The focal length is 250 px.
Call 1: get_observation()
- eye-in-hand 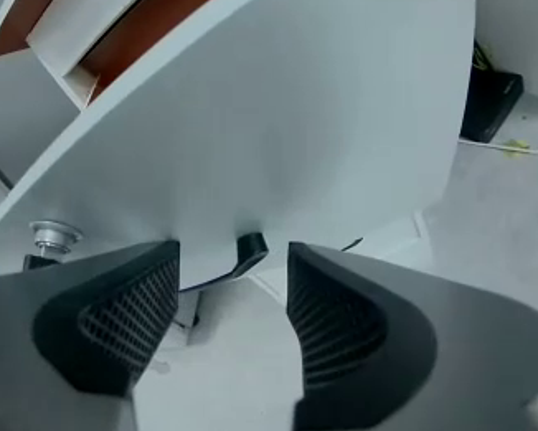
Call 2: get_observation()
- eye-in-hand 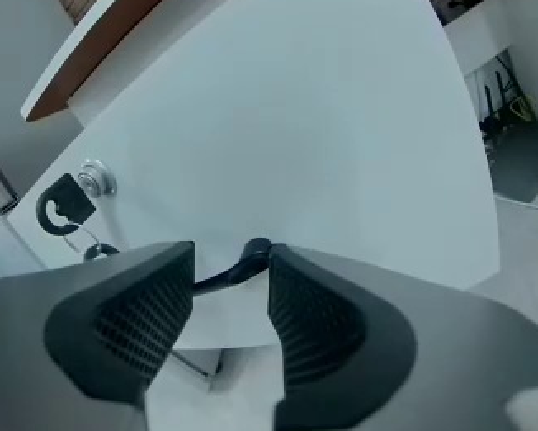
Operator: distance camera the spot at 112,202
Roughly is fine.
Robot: 12 cm
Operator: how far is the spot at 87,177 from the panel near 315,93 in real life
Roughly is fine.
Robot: 12 cm
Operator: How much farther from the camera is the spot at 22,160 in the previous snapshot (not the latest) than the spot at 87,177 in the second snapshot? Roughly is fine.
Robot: 25 cm
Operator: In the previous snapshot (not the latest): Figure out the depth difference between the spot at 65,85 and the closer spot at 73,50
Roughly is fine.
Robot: 3 cm
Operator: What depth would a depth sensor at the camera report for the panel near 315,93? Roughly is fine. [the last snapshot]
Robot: 10 cm
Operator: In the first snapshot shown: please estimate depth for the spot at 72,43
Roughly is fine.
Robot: 19 cm
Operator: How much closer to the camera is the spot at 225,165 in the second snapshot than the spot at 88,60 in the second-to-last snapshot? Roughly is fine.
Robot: 13 cm
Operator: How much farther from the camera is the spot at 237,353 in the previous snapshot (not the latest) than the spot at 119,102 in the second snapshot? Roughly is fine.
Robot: 54 cm
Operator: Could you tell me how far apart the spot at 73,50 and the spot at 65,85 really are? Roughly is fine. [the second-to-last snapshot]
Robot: 5 cm
